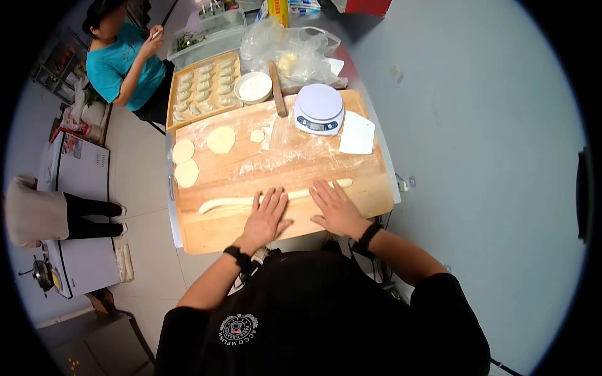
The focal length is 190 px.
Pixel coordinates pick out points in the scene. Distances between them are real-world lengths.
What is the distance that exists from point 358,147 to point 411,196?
1.906ft

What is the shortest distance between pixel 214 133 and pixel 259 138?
0.157 metres

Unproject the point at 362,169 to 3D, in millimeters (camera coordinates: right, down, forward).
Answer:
(204, -79, 569)

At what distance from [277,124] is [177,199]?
0.407 meters

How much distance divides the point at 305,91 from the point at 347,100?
14.8 cm

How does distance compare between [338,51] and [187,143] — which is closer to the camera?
[187,143]

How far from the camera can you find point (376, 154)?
57.3cm

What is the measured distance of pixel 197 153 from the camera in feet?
1.860

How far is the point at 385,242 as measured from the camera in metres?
0.390

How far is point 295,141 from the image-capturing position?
57.3 centimetres

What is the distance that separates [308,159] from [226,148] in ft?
0.849

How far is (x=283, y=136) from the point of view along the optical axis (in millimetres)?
575

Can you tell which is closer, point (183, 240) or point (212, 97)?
point (183, 240)

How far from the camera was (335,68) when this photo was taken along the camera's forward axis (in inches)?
24.47

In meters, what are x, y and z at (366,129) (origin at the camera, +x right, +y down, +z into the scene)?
(0.229, -0.212, 0.574)

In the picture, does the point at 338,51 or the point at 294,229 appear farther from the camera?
the point at 338,51

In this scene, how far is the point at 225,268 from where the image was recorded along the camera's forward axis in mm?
377

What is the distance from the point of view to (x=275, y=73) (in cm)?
58.1

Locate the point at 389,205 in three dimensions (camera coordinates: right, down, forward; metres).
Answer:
(0.297, 0.035, 0.568)

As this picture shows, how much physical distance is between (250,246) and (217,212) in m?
0.177

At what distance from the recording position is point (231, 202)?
550mm
